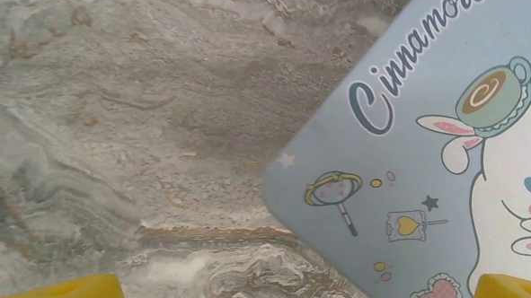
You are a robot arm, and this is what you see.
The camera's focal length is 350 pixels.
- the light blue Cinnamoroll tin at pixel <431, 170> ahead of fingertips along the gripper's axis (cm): 5.2
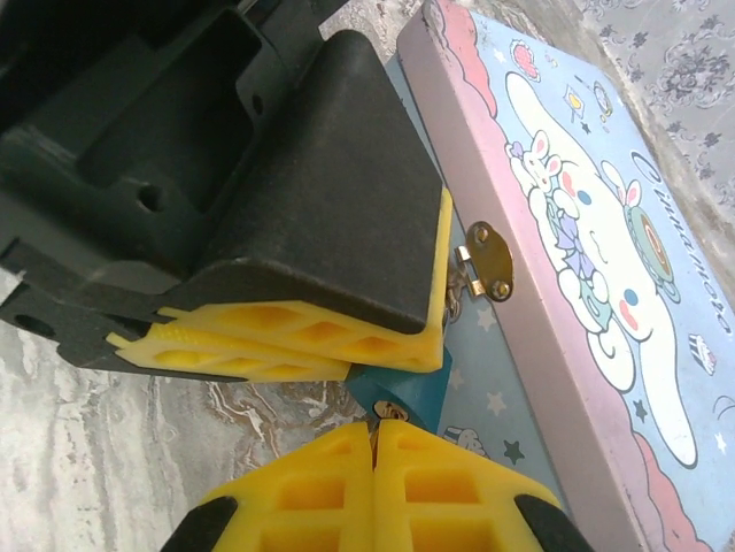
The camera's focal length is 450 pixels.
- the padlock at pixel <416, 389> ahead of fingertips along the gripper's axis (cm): 1.0
